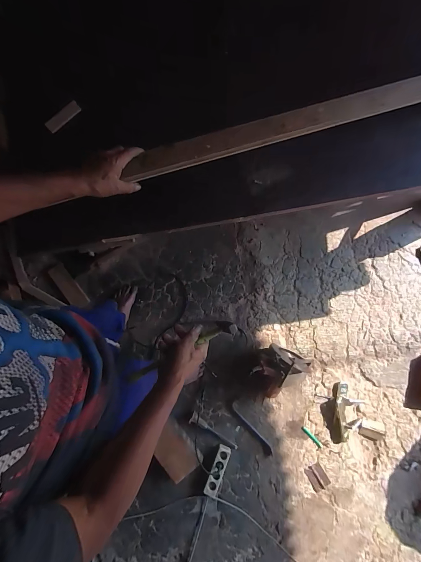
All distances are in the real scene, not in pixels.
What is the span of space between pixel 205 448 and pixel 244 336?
537mm

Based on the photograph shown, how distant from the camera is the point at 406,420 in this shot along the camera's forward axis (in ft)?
4.108

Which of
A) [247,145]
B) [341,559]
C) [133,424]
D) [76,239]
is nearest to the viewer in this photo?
[133,424]

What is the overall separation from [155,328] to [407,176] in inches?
43.67

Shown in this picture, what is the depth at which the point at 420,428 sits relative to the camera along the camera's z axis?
124.4cm

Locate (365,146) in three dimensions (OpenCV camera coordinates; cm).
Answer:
(36.4, -31.7, 64.1)

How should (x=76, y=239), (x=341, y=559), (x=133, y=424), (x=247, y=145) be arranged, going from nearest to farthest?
1. (x=133, y=424)
2. (x=247, y=145)
3. (x=76, y=239)
4. (x=341, y=559)

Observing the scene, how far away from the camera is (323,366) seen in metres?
1.294

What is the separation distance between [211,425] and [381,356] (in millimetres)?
865

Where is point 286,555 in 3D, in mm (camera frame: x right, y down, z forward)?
(325, 1177, 1168)

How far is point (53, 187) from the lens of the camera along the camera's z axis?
505 mm

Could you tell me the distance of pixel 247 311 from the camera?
1.336 m

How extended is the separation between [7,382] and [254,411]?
3.967 ft

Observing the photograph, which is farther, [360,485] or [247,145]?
[360,485]

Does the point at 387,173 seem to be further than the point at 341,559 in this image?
No

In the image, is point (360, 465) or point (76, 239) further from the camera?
point (360, 465)

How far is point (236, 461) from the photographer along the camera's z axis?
1224 mm

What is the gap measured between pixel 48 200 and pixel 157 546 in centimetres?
146.6

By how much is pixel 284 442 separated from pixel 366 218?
3.788 feet

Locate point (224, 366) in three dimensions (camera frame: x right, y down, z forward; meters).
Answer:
(0.065, 0.395, 1.259)

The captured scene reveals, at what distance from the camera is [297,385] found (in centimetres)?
128.3

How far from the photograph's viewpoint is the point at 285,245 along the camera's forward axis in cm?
137.7

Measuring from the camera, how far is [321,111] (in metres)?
0.609
